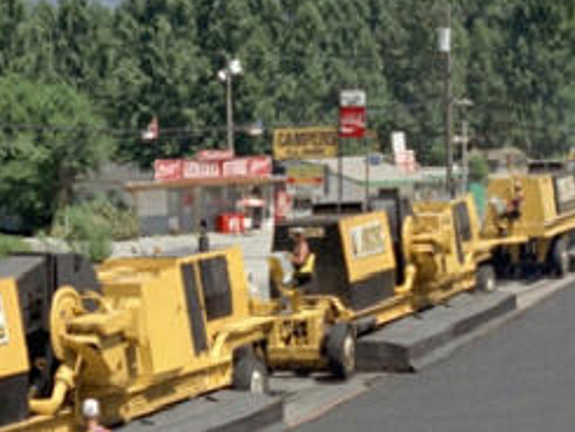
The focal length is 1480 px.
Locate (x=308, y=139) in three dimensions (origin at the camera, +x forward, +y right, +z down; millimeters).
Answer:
(79084, 1122, -4062)

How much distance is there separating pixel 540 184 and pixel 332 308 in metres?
15.3

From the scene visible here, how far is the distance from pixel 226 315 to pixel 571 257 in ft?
72.6

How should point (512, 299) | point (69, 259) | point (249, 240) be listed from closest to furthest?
point (69, 259) < point (512, 299) < point (249, 240)

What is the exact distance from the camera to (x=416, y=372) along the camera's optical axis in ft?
94.4

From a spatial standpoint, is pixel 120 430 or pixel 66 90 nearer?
pixel 120 430

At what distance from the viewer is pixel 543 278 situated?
43553 millimetres

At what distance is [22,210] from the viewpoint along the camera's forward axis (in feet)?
241

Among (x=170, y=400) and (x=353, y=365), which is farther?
(x=353, y=365)

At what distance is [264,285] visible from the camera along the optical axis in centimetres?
4620

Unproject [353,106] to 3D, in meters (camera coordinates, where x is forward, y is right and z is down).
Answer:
(62.47, 2.76, -4.59)

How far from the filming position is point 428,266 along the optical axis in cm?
3194

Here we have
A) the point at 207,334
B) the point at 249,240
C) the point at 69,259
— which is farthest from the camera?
the point at 249,240

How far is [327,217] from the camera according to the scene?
3013 cm

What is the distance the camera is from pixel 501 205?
42071 mm

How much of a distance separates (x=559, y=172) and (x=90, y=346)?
1129 inches

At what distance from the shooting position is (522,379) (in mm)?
27587

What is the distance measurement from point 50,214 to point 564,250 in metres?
36.3

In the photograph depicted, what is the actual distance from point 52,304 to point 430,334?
12.3 meters

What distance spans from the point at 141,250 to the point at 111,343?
143ft

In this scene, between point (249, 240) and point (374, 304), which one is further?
point (249, 240)

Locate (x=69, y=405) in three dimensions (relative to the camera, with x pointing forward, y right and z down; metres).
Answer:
(19.43, -2.90, 2.51)

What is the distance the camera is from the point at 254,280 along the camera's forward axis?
4779 centimetres
